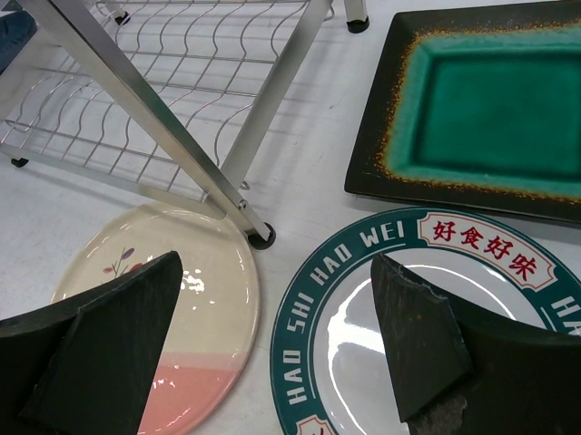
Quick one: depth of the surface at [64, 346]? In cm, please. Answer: roughly 7.4 cm
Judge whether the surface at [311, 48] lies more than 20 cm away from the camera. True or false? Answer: true
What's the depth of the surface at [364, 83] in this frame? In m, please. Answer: roughly 0.349 m
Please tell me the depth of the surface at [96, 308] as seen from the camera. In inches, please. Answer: roughly 3.4 in
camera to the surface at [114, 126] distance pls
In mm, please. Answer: roughly 438 mm
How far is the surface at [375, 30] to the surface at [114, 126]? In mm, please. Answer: roughly 326 mm
